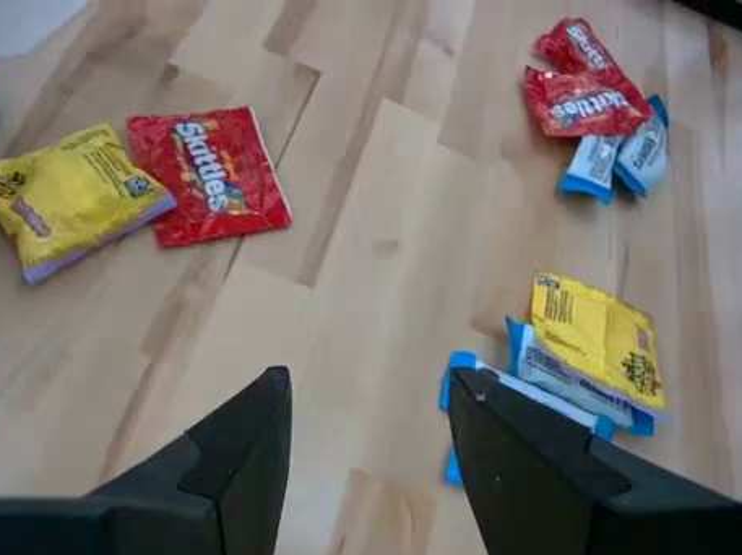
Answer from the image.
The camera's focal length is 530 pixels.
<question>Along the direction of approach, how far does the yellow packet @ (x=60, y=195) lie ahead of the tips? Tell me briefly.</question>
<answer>149 mm from the fingertips.</answer>
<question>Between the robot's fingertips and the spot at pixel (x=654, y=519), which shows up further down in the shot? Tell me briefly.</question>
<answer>The spot at pixel (x=654, y=519) is further down in the shot.</answer>
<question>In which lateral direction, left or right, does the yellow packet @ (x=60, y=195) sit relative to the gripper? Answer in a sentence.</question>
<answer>For the yellow packet @ (x=60, y=195), it's left.</answer>
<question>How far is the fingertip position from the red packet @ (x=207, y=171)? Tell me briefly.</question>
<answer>208 mm in a straight line.</answer>
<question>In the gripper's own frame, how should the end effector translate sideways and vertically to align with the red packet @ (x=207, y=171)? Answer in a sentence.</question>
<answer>Move the gripper 74 mm left and 22 mm up.</answer>
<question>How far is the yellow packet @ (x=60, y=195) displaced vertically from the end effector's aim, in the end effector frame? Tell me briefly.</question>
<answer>Target offset 17 mm up.</answer>
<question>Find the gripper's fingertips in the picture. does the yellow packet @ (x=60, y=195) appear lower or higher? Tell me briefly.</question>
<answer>In the picture, the yellow packet @ (x=60, y=195) appears higher than the gripper's fingertips.</answer>
